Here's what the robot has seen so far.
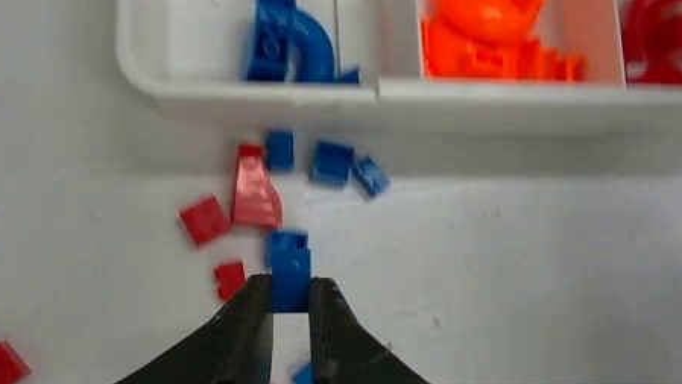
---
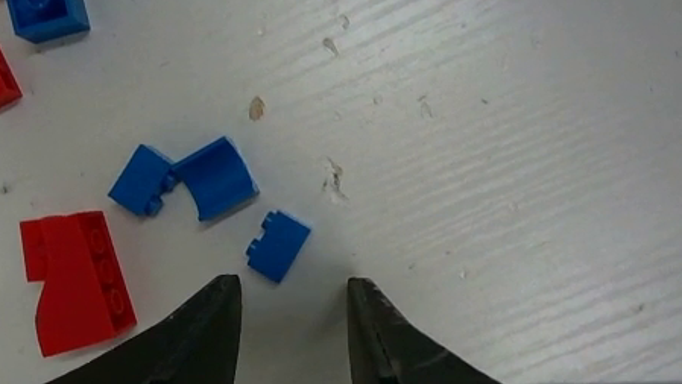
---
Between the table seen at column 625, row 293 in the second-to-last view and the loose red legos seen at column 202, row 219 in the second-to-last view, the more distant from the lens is the table.
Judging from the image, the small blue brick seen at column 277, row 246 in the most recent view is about 0.017 meters long.
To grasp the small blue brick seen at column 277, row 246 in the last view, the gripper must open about 0.011 meters.
